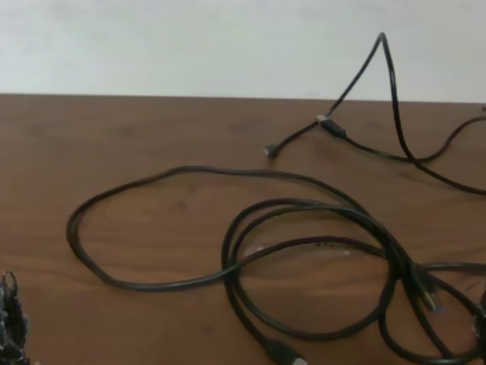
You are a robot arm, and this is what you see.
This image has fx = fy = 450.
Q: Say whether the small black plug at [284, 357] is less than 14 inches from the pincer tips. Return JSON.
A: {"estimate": true}
